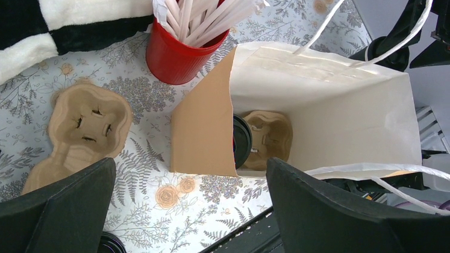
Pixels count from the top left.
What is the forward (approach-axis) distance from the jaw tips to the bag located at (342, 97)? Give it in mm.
Something like 179 mm.
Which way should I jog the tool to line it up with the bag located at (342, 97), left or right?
The bag located at (342, 97)? right.
